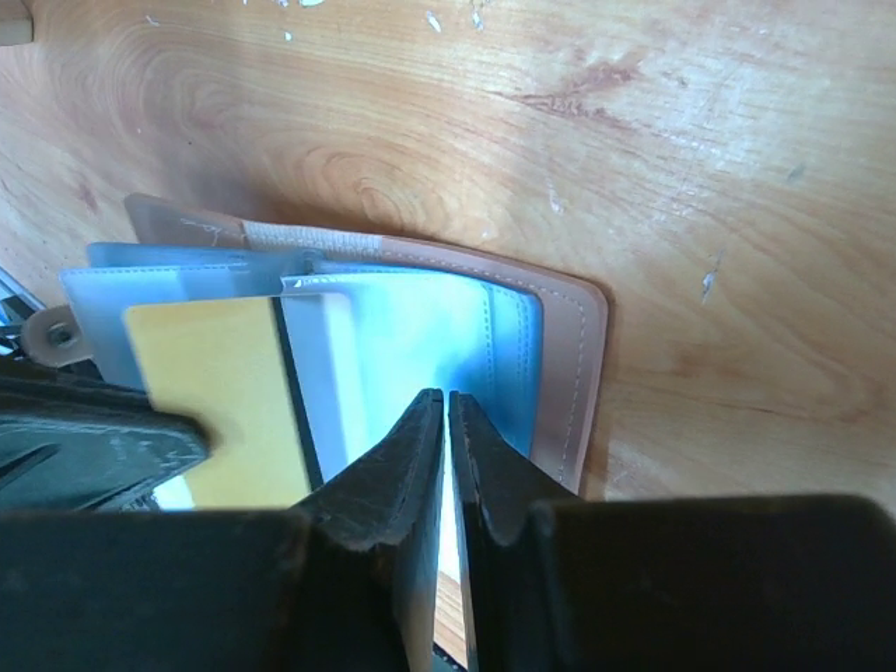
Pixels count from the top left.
Input: is the tan-yellow credit card left of the jaws
Output: yes
Input: From the camera, how far is the tan-yellow credit card (inches)?
Output: 5.8 inches
